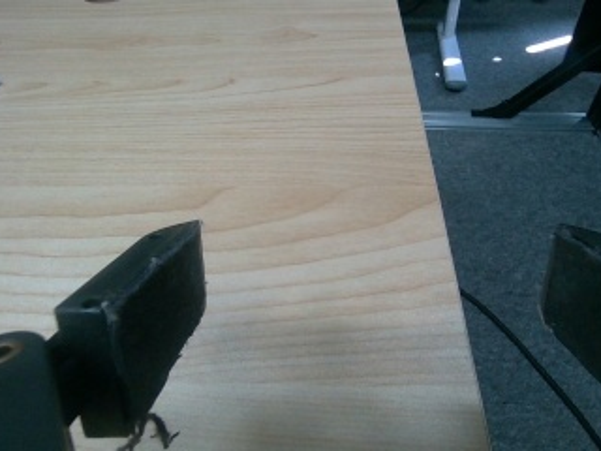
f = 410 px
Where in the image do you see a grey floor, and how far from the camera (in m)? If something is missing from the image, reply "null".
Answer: (536,205), 1.024 m
